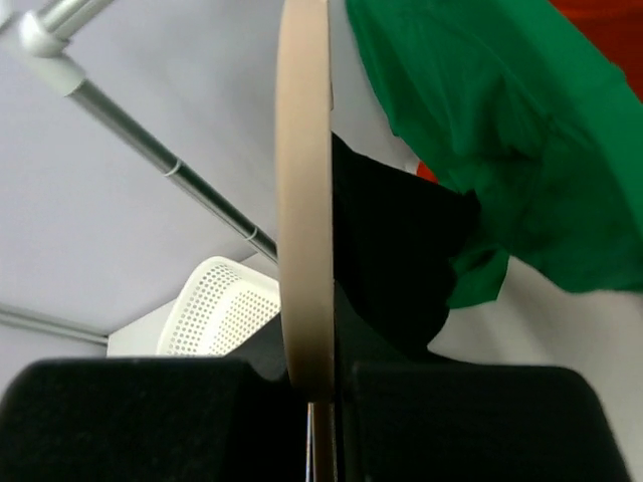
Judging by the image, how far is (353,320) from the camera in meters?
0.105

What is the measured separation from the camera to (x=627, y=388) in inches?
16.80

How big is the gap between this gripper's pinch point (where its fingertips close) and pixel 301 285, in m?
0.085

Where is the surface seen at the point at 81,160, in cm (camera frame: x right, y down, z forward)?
(-34.8, -11.9, 55.4)

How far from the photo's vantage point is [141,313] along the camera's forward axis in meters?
0.911

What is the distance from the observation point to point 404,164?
703 mm

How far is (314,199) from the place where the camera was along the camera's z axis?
62 millimetres

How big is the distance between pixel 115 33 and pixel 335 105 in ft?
0.954

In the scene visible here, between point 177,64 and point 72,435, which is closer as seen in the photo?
point 72,435

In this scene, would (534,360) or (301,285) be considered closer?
(301,285)

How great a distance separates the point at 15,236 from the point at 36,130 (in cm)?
23.5

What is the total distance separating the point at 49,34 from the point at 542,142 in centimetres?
31.1

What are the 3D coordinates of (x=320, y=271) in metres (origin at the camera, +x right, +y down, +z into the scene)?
(-0.001, 0.005, 0.064)

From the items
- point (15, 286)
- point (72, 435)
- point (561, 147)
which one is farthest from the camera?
point (15, 286)

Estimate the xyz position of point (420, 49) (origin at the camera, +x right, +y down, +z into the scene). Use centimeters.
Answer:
(8.1, -16.6, 33.4)

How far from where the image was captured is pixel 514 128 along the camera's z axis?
10.10 inches

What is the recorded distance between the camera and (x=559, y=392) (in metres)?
0.033

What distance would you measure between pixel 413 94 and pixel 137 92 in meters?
0.346

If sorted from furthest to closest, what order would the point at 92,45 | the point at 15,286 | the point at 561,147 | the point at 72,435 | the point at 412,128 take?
the point at 15,286, the point at 412,128, the point at 92,45, the point at 561,147, the point at 72,435

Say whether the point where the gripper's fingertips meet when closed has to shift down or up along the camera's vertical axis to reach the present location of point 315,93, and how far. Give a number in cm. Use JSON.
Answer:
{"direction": "up", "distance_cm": 4.1}

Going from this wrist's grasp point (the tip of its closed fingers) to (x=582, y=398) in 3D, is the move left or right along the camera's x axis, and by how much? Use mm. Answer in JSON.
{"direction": "right", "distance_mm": 23}

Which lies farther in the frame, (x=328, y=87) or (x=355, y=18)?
(x=355, y=18)

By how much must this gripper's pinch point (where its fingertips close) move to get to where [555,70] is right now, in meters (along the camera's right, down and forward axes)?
(0.115, -0.103, 0.044)

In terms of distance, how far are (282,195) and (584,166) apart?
225 mm

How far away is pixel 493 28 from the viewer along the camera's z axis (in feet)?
0.690

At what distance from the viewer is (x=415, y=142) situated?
1.787 feet

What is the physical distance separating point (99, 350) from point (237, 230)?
71.9cm
